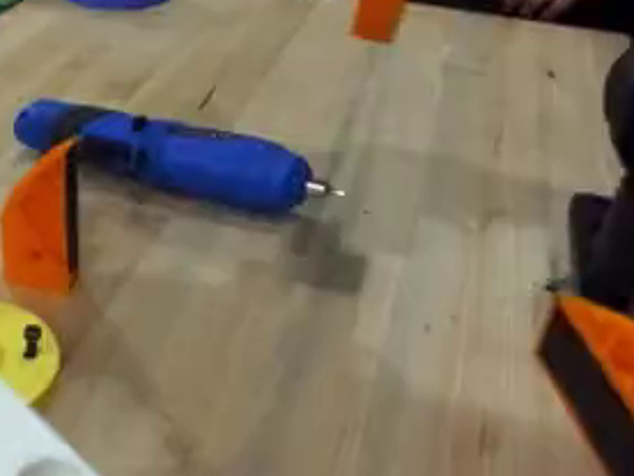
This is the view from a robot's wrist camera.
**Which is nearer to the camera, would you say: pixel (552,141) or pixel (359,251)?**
pixel (359,251)

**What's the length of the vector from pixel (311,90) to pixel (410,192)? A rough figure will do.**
roughly 17 cm

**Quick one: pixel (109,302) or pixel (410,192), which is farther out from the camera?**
pixel (410,192)

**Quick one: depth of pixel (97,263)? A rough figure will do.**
roughly 48 cm

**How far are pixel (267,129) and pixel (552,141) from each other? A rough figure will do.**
roughly 22 cm

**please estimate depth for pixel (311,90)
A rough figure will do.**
roughly 73 cm

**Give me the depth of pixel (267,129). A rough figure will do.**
roughly 65 cm

